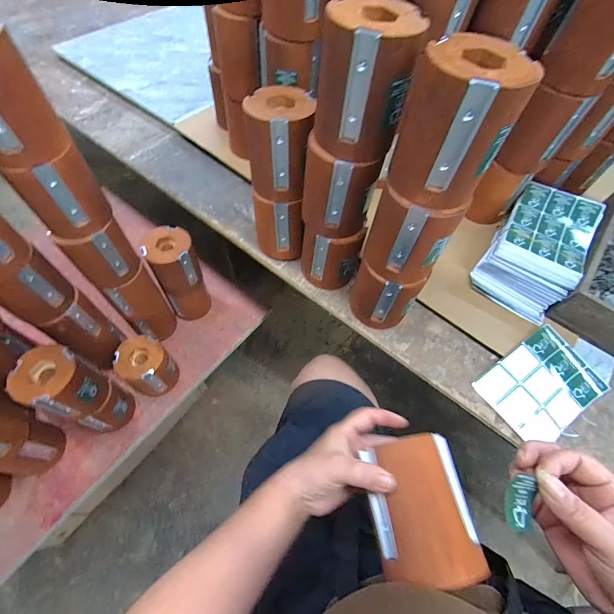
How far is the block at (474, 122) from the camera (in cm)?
26.6
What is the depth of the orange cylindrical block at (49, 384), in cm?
47.0
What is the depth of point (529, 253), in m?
0.441
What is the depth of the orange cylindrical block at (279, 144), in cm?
38.9
